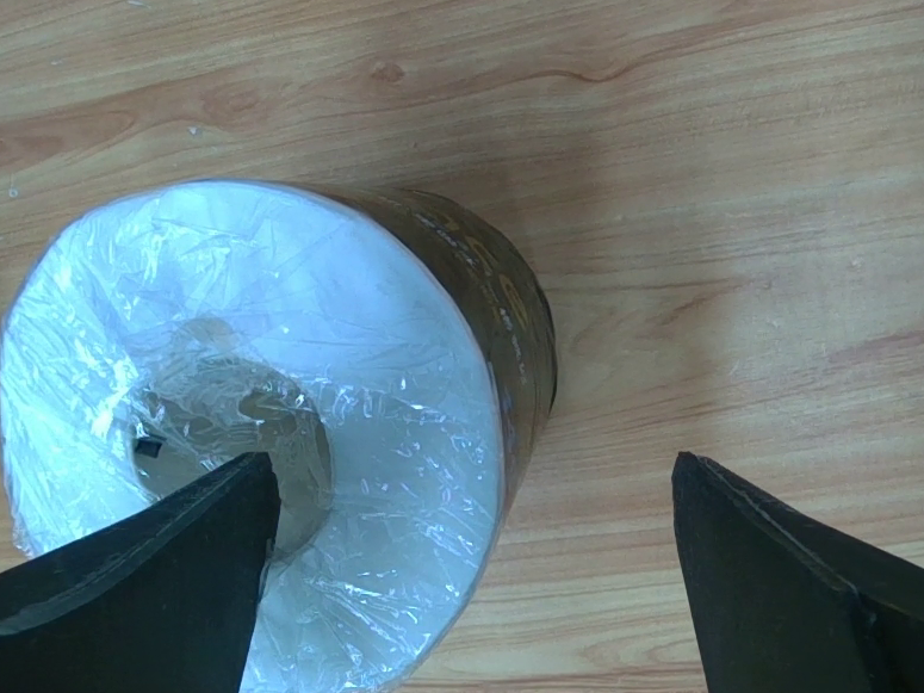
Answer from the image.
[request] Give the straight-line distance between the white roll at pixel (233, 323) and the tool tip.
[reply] approximately 53 mm
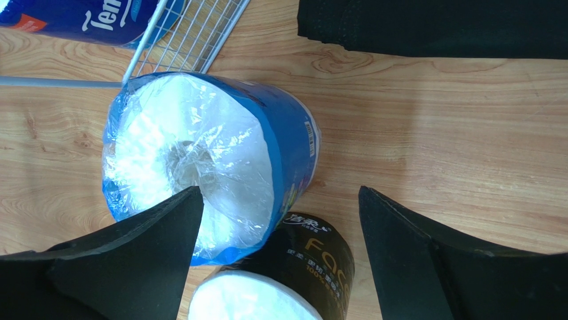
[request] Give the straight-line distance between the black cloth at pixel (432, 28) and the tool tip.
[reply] approximately 145 mm
